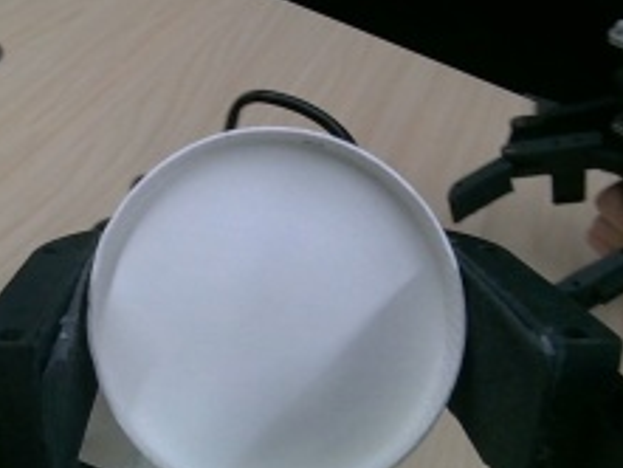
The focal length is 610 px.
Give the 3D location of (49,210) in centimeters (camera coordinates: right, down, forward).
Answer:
(-16.7, -1.5, 36.8)

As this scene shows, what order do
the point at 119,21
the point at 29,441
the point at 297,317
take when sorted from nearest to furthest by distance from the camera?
the point at 29,441, the point at 297,317, the point at 119,21

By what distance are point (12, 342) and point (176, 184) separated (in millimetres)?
32

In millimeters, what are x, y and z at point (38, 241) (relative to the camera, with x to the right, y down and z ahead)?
(-167, 4, 352)

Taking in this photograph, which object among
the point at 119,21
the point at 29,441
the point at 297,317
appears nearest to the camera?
the point at 29,441

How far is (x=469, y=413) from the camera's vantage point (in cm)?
9.1

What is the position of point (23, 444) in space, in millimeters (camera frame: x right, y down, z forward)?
(-33, 24, 66)

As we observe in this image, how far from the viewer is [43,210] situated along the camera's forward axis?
0.367 meters

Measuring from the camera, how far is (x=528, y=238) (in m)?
0.463

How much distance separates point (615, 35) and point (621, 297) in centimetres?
19.9

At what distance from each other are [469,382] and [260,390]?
0.030 m

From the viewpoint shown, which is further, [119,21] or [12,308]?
[119,21]

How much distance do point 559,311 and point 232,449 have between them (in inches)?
1.77

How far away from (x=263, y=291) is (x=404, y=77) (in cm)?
50.3

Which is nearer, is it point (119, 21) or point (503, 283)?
point (503, 283)

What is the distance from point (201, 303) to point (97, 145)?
366 mm

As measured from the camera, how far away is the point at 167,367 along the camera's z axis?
8.2cm

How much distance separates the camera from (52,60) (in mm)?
460

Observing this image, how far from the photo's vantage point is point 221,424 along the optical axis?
0.269 feet

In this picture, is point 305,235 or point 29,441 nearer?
point 29,441

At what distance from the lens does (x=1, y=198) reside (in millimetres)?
364

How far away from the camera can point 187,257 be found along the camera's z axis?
84 mm

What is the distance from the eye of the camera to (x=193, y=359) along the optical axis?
0.083 metres
